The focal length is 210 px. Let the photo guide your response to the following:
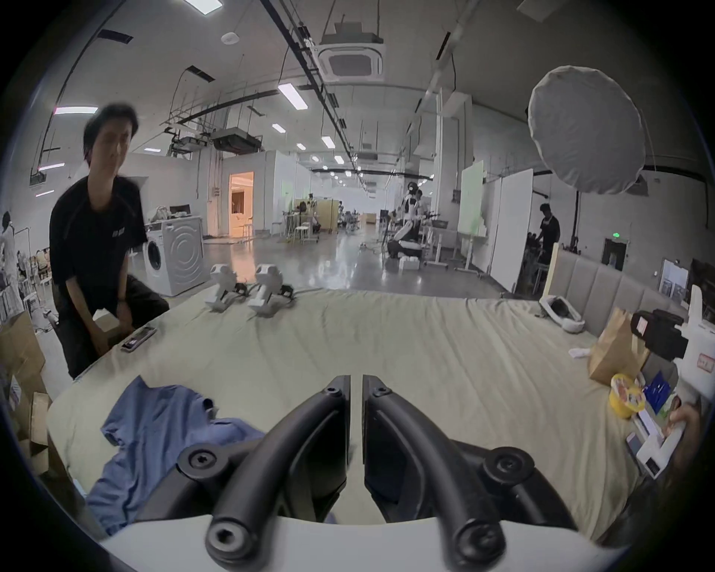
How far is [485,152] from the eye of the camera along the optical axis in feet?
16.802

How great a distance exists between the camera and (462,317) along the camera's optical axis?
0.808 m

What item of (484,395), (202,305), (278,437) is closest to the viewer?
(278,437)

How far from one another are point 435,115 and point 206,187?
7599mm

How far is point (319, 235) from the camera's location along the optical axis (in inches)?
254.85

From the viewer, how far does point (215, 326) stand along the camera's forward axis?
61.8cm

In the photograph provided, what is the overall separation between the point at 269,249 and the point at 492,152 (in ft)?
24.305

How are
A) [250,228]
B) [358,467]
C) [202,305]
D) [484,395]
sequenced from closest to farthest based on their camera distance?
[358,467]
[484,395]
[202,305]
[250,228]

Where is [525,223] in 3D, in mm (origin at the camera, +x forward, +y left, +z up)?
(2123, -2207, 841)

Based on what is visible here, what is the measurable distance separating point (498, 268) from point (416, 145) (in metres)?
5.316

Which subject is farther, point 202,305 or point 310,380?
point 202,305

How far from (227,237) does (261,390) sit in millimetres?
7125

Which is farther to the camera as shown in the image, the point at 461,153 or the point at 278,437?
the point at 461,153

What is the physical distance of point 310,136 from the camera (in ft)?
19.727

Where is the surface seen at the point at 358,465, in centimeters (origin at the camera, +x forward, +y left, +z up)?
(26.6, -0.2, -29.1)

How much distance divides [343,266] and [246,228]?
474.8 cm

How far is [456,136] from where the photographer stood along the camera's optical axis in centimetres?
465.8

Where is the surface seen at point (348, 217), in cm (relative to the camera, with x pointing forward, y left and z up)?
(666.3, 29.1, 228.5)

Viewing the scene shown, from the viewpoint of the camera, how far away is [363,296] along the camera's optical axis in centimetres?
96.8

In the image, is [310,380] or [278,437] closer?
[278,437]

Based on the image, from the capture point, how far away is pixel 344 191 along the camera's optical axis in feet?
22.112

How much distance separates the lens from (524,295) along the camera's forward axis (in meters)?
2.591

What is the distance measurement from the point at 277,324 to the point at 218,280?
35.3 cm
